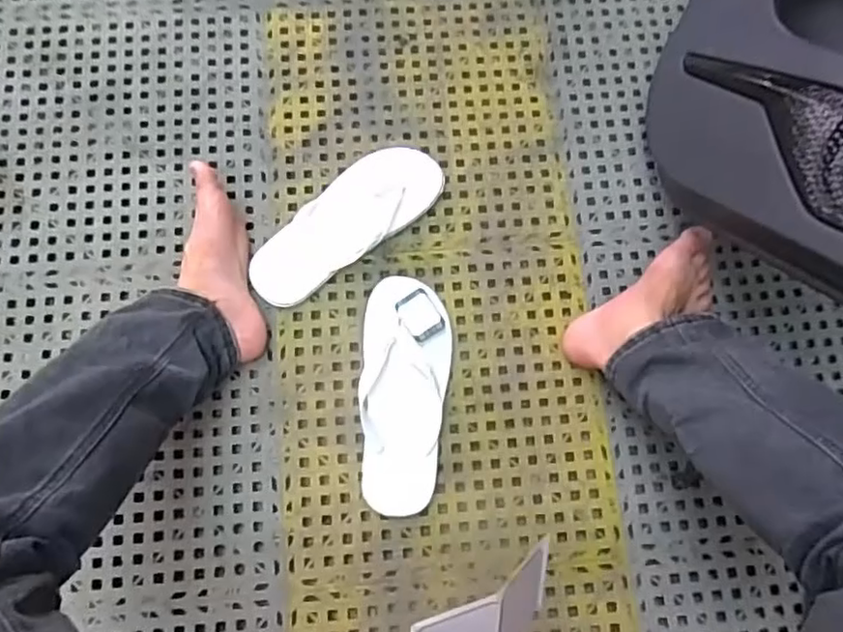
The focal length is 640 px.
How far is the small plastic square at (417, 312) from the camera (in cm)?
77.0
